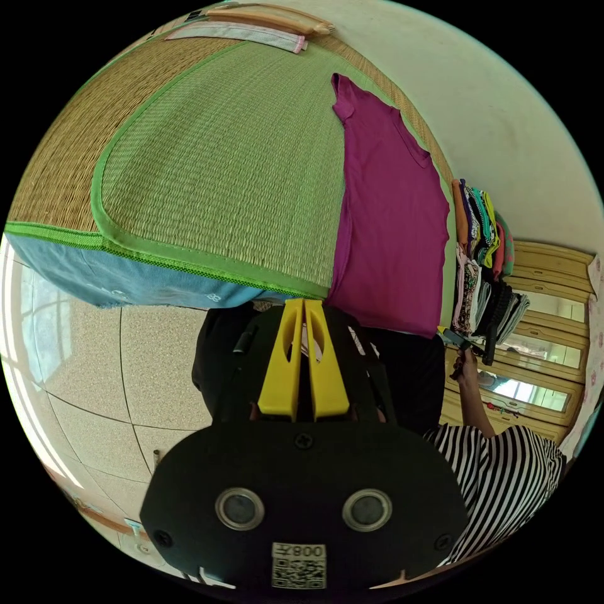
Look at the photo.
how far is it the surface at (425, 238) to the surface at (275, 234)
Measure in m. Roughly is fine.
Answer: About 0.52 m.
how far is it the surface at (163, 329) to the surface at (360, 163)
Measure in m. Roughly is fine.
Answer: About 0.88 m.
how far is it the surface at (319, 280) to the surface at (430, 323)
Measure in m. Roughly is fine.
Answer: About 0.56 m.
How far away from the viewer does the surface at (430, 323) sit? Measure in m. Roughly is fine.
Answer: About 0.56 m.
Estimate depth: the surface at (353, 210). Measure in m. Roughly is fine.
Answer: About 0.28 m.
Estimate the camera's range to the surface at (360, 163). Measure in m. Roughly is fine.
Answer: About 0.27 m.
